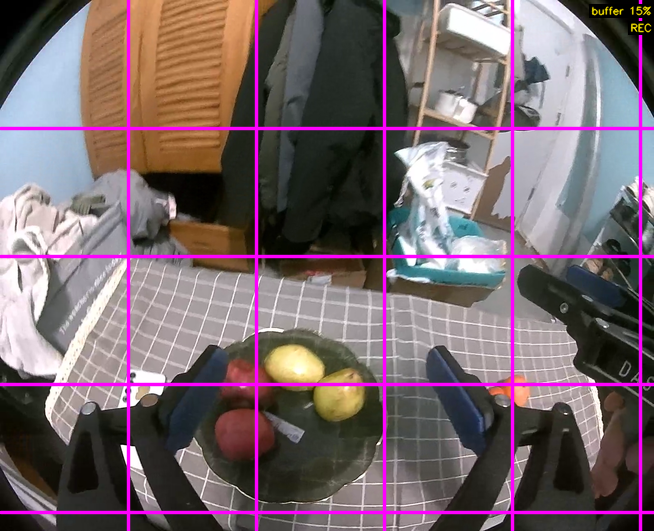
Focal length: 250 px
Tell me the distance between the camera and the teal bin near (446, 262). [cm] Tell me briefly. 64.7 centimeters from the camera.
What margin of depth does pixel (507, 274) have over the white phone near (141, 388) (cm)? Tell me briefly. 94.7 centimeters.
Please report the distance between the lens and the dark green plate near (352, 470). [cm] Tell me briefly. 24.7 centimeters from the camera.
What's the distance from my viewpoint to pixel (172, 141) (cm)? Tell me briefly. 59.1 centimeters.
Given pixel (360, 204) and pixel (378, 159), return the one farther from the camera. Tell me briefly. Pixel (360, 204) is the farther one.
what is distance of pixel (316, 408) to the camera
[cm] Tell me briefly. Roughly 27.9 centimeters from the viewpoint.
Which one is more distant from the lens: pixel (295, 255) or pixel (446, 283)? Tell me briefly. Pixel (295, 255) is more distant.
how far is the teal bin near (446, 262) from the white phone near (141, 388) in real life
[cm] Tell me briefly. Best guess: 75.0 centimeters.
